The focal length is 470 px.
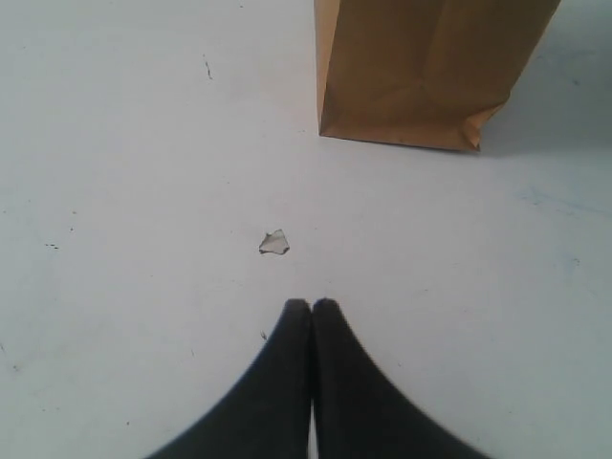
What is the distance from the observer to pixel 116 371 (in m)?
0.259

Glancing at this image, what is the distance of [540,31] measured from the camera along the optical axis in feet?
1.093

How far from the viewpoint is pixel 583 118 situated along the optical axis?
49.9 centimetres

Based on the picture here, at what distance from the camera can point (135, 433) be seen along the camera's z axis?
0.790ft

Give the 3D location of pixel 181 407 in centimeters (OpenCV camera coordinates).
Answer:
(-6.6, 10.6, 25.2)

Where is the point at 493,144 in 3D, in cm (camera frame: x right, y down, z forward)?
(17.9, -6.0, 44.8)

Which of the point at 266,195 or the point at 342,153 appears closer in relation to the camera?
the point at 266,195

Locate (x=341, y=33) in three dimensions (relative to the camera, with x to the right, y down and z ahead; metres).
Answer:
(0.027, -0.125, 0.340)

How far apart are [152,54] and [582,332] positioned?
0.436m

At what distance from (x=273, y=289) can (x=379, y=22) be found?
197mm

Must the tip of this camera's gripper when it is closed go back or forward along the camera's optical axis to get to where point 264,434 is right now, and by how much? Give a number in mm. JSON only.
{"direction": "back", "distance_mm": 56}

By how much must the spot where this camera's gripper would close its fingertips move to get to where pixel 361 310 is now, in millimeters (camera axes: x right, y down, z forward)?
(36, 35, 188)

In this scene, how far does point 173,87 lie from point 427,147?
0.240 meters

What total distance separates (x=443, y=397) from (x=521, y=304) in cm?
9.8

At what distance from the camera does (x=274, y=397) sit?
7.4 centimetres

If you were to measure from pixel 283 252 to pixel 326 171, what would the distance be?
0.306 feet

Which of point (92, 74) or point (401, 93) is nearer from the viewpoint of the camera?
point (401, 93)

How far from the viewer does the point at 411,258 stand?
342mm

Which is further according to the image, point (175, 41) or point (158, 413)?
point (175, 41)

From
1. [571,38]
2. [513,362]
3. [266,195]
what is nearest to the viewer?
[513,362]

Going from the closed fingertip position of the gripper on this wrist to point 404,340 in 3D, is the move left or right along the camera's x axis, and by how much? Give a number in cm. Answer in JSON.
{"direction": "right", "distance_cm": 6.2}

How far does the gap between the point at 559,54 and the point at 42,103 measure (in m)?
0.573

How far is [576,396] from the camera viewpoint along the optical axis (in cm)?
29.0

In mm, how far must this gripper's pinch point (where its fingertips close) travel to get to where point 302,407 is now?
45

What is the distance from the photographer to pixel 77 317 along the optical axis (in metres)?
0.276

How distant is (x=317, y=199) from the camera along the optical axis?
0.368m

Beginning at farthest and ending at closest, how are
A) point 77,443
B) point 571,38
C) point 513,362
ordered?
point 571,38 > point 513,362 > point 77,443
